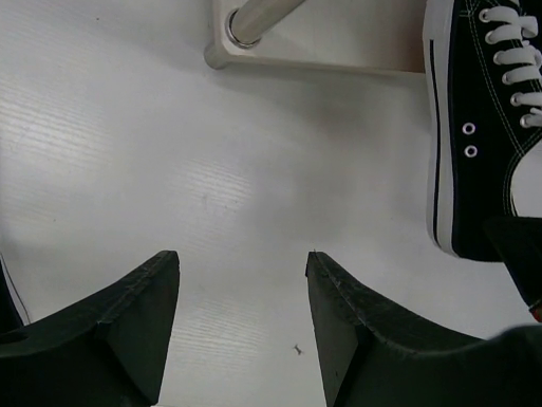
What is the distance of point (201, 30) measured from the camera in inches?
14.44

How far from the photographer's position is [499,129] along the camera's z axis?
305mm

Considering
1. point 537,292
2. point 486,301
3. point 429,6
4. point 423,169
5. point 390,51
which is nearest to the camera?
point 537,292

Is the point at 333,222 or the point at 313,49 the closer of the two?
the point at 313,49

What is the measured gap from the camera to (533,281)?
26.8 centimetres

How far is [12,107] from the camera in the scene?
304mm

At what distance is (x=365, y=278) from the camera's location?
0.453 m

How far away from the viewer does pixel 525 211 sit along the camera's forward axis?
0.572m

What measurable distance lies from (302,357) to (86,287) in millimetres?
223

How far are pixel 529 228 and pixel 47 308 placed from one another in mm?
360

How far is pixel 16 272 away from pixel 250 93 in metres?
0.249

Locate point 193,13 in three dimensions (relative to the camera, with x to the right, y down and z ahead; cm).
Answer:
(-6.8, -16.6, 36.3)

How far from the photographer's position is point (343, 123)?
0.437 m

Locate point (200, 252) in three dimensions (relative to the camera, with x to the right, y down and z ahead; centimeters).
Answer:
(-6.4, 4.4, 37.1)

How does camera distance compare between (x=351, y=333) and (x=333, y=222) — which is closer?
(x=351, y=333)

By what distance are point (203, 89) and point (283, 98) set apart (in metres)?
0.081

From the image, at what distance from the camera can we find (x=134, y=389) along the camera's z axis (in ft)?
0.317

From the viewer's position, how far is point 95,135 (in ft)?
1.083

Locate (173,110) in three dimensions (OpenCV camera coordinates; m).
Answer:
(-0.084, -0.080, 0.358)

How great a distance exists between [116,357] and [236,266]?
303 millimetres

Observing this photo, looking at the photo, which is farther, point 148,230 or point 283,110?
point 283,110

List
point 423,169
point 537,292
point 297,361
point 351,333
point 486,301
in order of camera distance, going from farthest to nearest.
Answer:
point 486,301
point 423,169
point 297,361
point 537,292
point 351,333

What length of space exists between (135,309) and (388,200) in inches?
15.90
